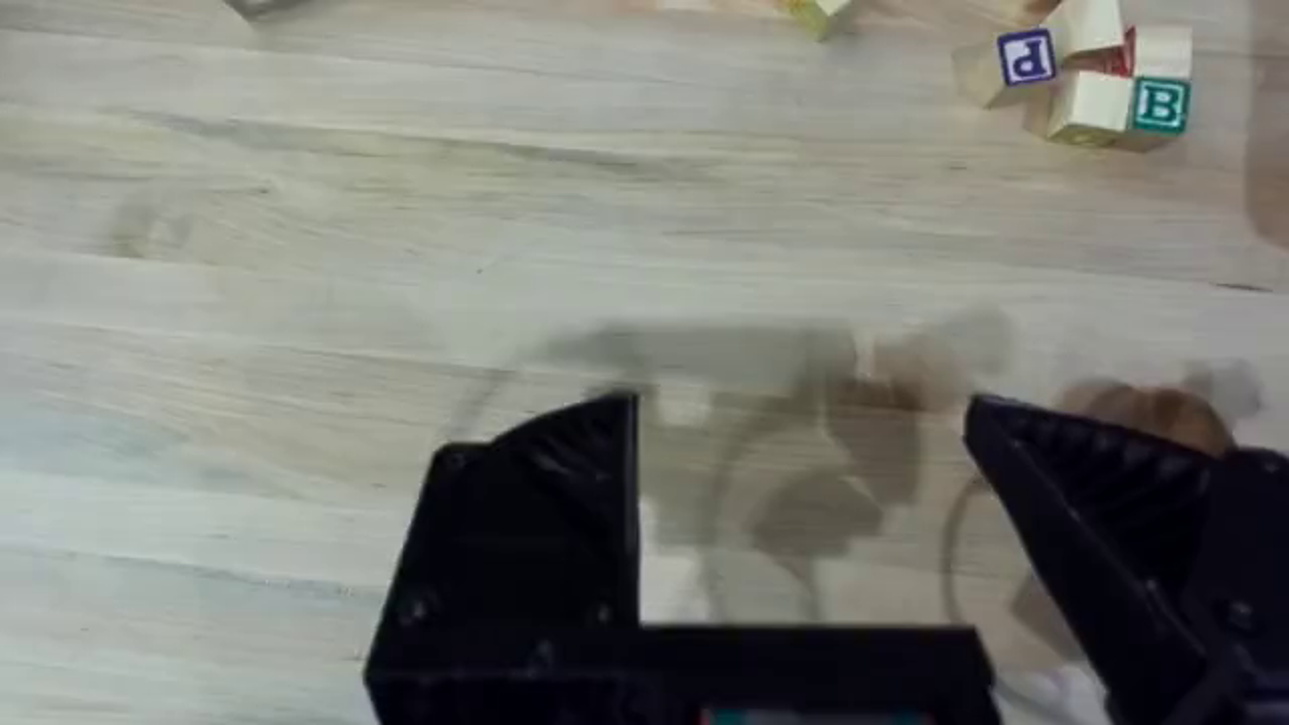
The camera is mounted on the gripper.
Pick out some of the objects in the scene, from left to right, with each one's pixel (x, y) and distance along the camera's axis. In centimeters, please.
wooden letter block: [1010, 69]; 40.3 cm
wooden letter block: [1090, 107]; 40.1 cm
wooden letter block: [1159, 111]; 39.9 cm

